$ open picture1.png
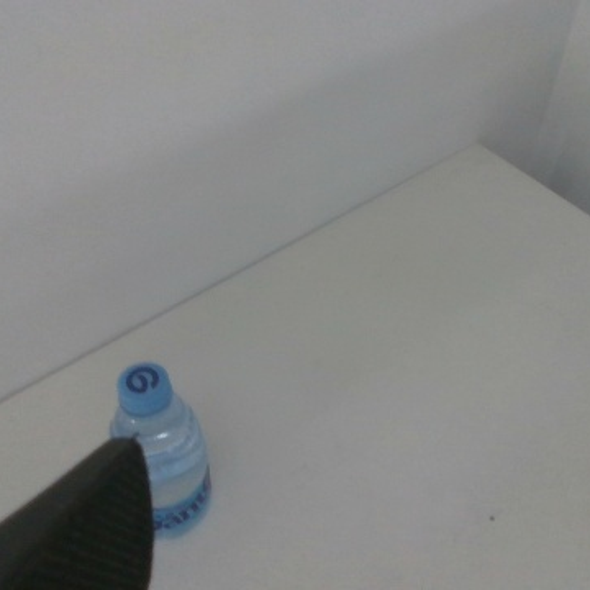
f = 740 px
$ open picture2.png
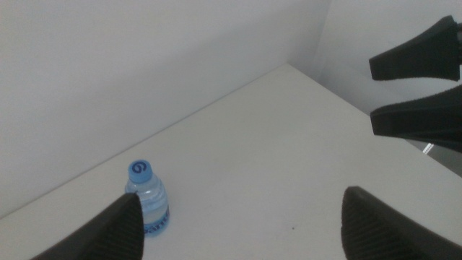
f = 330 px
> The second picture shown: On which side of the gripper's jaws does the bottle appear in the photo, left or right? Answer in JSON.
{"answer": "left"}
